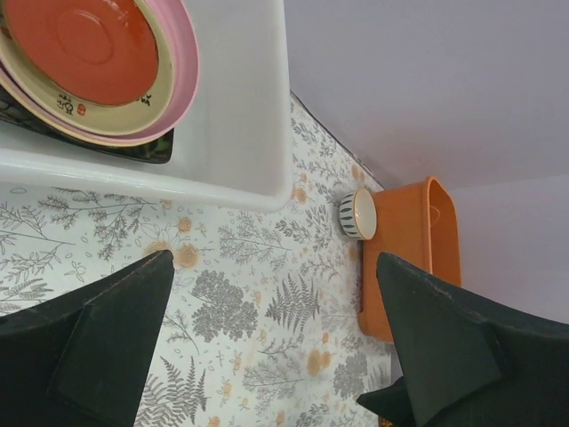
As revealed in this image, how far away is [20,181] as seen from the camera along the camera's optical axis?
0.648 ft

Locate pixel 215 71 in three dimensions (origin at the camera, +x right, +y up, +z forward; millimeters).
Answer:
(-82, 191, 458)

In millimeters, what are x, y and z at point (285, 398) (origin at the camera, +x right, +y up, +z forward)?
(13, -285, 545)

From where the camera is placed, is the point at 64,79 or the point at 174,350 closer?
the point at 64,79

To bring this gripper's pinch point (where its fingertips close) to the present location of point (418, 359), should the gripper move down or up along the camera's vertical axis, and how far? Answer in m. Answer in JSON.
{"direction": "down", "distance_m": 0.026}

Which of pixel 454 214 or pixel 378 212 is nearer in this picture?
pixel 378 212

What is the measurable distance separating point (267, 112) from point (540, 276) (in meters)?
0.775

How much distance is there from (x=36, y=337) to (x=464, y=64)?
66.7 centimetres

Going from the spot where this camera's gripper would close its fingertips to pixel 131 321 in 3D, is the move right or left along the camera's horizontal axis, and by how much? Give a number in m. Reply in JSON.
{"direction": "left", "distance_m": 0.045}

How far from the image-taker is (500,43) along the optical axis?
1.696 ft

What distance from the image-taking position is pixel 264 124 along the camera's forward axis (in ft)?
1.365

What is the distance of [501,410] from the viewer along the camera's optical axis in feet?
0.229

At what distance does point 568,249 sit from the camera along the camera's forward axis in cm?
78.3

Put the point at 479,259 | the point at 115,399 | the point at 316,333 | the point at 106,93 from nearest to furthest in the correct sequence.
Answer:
the point at 115,399
the point at 106,93
the point at 316,333
the point at 479,259

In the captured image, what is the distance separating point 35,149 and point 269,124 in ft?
0.778

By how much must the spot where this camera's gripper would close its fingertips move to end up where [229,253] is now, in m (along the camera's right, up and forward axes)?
(-0.065, -0.033, 0.338)

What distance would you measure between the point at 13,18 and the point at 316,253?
541 mm

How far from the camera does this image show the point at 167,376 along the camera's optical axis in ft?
1.273

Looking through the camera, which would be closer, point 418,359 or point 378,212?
point 418,359

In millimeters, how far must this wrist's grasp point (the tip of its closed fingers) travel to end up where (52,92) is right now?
244

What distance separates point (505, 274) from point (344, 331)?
0.446 meters

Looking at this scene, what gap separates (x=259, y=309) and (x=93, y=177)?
0.350 m

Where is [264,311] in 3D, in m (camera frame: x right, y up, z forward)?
(-0.020, -0.144, 0.530)

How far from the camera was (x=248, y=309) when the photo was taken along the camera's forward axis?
0.503 meters

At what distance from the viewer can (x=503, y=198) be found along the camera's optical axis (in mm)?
897

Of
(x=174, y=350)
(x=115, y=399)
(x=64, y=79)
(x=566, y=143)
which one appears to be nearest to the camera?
(x=115, y=399)

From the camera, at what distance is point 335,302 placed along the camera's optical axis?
2.307ft
